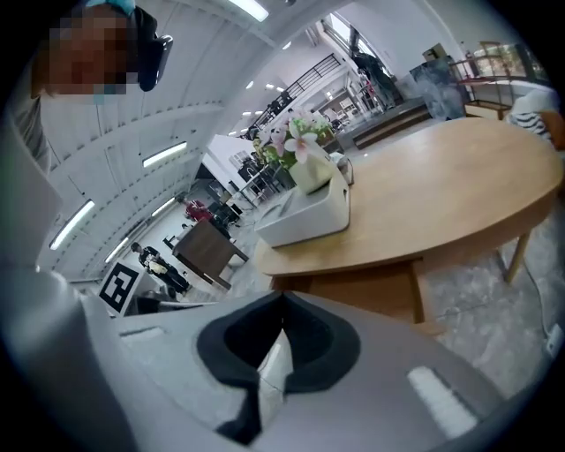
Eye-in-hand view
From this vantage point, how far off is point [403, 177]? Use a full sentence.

The camera sees point [403, 177] at a depth of 0.25 meters.

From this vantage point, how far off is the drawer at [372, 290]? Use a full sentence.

The camera sees the drawer at [372, 290] at a depth of 0.23 meters.

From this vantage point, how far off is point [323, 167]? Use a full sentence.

The camera sees point [323, 167] at a depth of 0.27 meters.

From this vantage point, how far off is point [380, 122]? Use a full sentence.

The camera sees point [380, 122] at a depth of 1.75 meters.

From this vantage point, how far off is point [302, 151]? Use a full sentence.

The camera sees point [302, 151] at a depth of 0.24 meters.

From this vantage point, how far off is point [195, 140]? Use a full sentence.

The camera sees point [195, 140] at a depth of 3.17 meters.

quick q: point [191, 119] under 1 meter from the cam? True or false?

False.

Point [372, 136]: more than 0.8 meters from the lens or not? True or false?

True.

